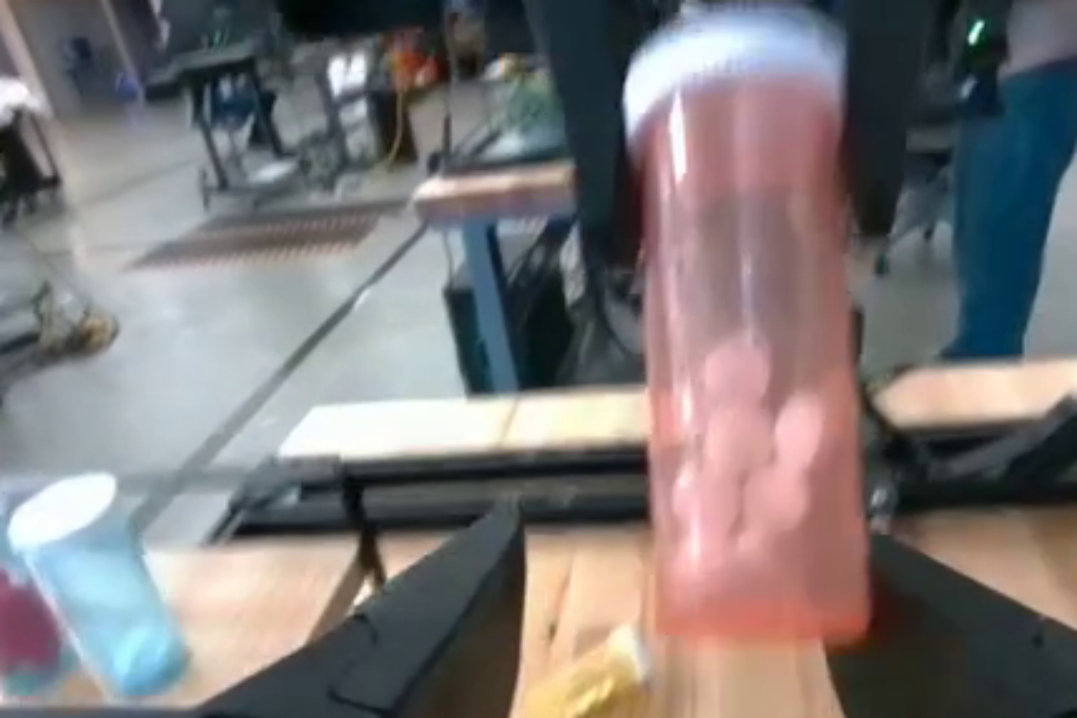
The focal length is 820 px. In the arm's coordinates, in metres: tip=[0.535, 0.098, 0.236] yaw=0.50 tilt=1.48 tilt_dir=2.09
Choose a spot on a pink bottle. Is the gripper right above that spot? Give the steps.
Pink bottle: pixel (754, 380)
Spot straight below the gripper: (685, 552)
Gap right in the image ≈ 0.012 m
Gap up in the image ≈ -0.002 m
Image right, in the arm's axes = (cos(yaw), sin(yaw)) = (cos(0.50), sin(0.50)) = (0.878, 0.479)
Image up, in the arm's axes = (-sin(yaw), cos(yaw)) = (-0.479, 0.878)
Move = gap right · image right + gap up · image up = 0.012 · (0.878, 0.479) + (-0.002) · (-0.479, 0.878) = (0.011, 0.004) m
Target = tip + move = (0.535, 0.098) + (0.011, 0.004) = (0.546, 0.102) m
Distance to move = √(0.011² + 0.004²) = 0.012 m
Lined up (within 0.02 m)? 0.012 < 0.02, so yes
